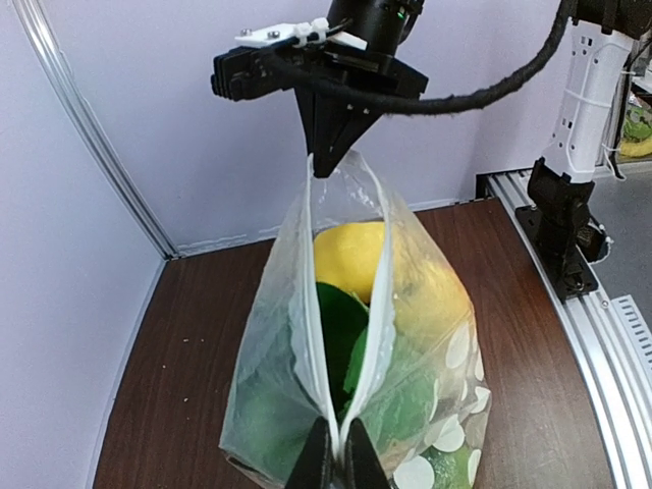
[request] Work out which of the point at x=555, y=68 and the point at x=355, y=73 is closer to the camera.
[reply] the point at x=355, y=73
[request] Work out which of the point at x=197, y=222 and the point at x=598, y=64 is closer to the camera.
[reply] the point at x=598, y=64
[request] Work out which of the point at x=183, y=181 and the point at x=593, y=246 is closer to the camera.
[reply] the point at x=593, y=246
